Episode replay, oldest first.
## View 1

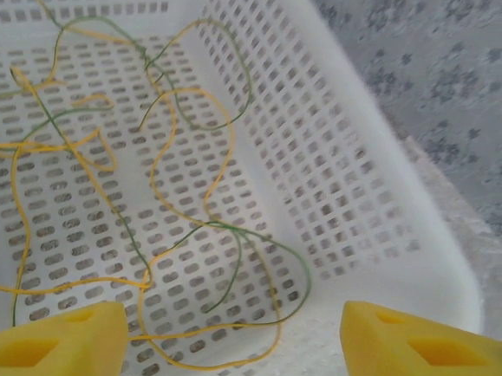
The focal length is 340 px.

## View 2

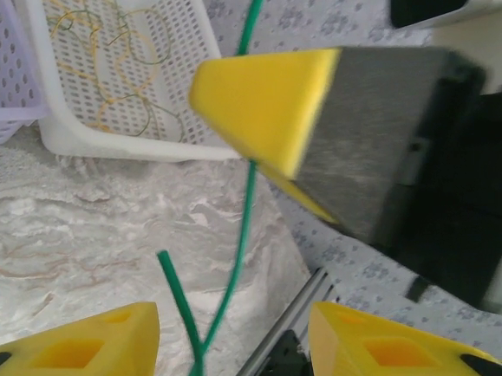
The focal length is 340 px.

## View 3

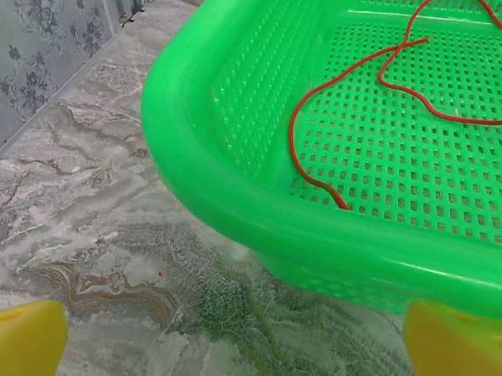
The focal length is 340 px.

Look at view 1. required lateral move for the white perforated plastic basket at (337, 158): Right.
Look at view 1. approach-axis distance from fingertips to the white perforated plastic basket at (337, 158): 6 inches.
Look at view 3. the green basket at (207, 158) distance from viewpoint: 4 inches.
